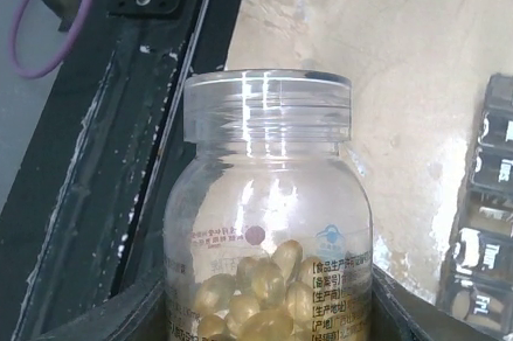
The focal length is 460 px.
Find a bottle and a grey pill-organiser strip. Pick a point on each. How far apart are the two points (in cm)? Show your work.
Bottle: pixel (269, 215), depth ≈ 9.6 cm
Grey pill-organiser strip: pixel (487, 256), depth ≈ 26.8 cm
Offset across the image ≈ 12.9 cm
Depth offset = 26.8 - 9.6 = 17.2 cm
Distance = sqrt(offset across the image^2 + depth offset^2) = sqrt(12.9^2 + 17.2^2) = 21.5 cm
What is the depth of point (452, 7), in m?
0.360
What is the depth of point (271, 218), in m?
0.095
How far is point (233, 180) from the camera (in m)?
0.098
